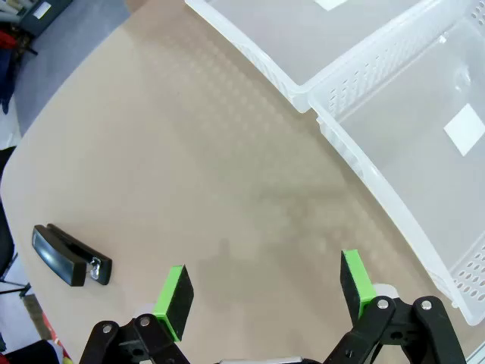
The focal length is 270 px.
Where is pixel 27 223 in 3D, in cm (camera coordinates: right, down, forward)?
(-32.2, 5.6, 31.7)

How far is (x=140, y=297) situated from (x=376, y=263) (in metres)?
0.24

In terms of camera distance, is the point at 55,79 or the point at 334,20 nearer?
the point at 334,20

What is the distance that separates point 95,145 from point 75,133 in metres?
0.05

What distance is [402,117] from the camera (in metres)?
0.23

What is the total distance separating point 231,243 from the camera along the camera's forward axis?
0.823 ft

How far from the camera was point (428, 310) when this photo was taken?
0.258 feet

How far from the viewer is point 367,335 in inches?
2.92

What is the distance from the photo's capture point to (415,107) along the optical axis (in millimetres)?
224

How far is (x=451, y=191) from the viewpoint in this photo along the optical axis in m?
0.21

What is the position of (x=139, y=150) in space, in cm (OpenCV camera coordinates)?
(-11.3, -3.9, 28.2)

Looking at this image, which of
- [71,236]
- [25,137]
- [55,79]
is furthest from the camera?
[55,79]

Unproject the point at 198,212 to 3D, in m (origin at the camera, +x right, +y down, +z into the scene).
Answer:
(-0.043, 0.024, 0.260)

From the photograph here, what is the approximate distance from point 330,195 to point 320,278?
7.5 centimetres

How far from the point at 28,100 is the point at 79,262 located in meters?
2.24

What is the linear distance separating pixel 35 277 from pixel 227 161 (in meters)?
0.33

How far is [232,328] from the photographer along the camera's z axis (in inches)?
9.55

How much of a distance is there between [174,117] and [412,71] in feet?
0.83

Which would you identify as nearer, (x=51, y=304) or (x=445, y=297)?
(x=445, y=297)

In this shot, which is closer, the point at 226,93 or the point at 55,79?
the point at 226,93

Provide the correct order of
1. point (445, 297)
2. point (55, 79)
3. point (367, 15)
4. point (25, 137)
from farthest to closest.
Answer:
point (55, 79) > point (25, 137) > point (367, 15) > point (445, 297)

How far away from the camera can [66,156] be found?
0.31 m

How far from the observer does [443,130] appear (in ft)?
0.71
